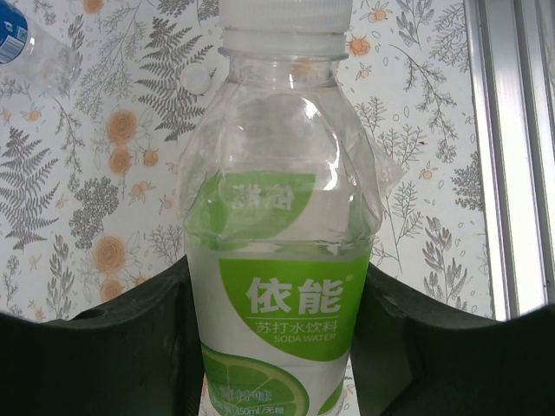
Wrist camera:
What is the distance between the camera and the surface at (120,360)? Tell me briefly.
62 mm.
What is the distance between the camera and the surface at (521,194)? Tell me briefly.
293 mm.
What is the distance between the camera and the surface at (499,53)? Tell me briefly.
311 mm.
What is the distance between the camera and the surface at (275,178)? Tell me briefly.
82 mm.
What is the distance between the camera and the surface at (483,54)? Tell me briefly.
314 mm.
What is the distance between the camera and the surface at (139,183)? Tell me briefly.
378 mm.
